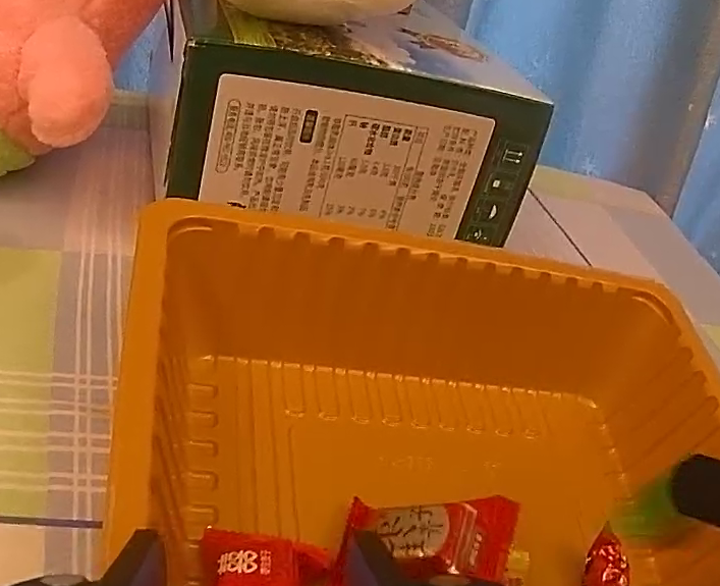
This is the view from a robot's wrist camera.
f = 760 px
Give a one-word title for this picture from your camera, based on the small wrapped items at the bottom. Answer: Sweets
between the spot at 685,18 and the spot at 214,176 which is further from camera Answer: The spot at 685,18 sits farther back.
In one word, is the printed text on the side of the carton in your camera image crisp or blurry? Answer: Blurry
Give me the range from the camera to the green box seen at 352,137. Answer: 39.0 cm or so.
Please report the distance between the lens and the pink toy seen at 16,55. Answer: Roughly 37.1 cm.
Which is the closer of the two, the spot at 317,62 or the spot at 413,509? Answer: I'd say the spot at 413,509.
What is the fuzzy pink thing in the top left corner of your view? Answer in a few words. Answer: Part of a plush toy
